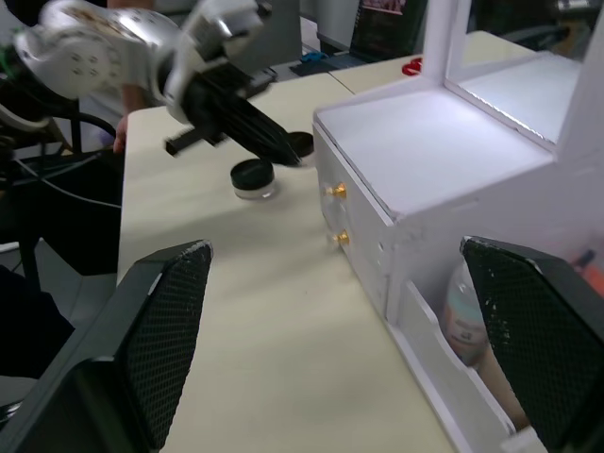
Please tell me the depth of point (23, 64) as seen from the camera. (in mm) I'd say 290 mm.
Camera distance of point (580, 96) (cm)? That's 20.6 cm.
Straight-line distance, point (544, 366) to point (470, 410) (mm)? About 160 mm, straight-line.
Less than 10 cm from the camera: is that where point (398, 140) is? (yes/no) no
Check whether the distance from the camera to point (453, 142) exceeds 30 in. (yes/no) no
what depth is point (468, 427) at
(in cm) Approximately 21.1 cm.
